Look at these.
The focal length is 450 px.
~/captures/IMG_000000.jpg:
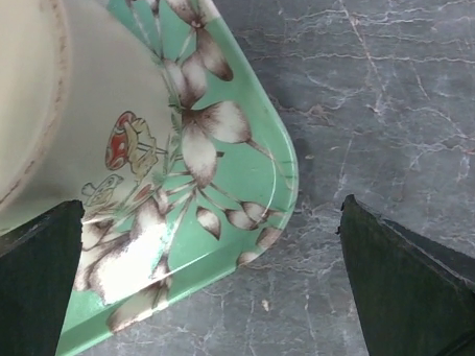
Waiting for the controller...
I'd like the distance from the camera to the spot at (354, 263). It's about 13.7 centimetres away.
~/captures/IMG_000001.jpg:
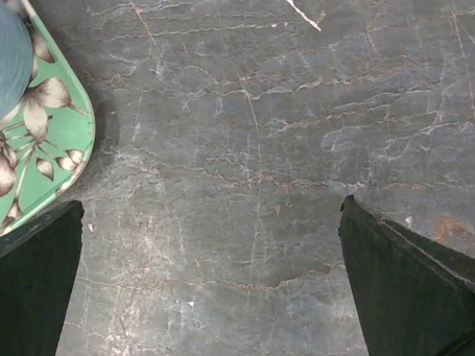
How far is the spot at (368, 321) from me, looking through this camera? Looks like 12.6 centimetres.
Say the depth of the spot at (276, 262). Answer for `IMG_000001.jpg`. The spot at (276, 262) sits about 26.5 centimetres away.
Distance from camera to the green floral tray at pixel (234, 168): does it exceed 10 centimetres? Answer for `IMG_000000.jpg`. yes
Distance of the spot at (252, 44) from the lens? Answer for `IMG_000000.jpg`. Maybe 22.6 centimetres.
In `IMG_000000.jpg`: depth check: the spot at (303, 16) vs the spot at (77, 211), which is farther The more distant is the spot at (303, 16).
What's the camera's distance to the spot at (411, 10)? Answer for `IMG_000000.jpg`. It's 21.4 centimetres away.
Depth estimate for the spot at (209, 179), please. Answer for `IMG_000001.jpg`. That's 27.4 centimetres.
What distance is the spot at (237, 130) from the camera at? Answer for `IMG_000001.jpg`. 27.3 centimetres from the camera.
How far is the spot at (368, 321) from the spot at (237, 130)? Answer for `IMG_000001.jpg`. The distance is about 16.6 centimetres.
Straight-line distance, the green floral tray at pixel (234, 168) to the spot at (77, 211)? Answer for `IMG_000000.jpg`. It comes to 9.5 centimetres.
